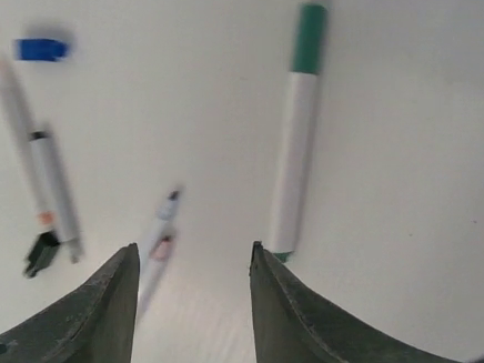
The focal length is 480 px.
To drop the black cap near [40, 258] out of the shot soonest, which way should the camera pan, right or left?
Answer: Right
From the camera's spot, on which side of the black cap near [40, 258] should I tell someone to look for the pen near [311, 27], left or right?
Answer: Right
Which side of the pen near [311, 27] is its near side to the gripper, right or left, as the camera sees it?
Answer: Left
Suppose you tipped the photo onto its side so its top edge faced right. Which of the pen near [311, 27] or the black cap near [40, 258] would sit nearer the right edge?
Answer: The pen
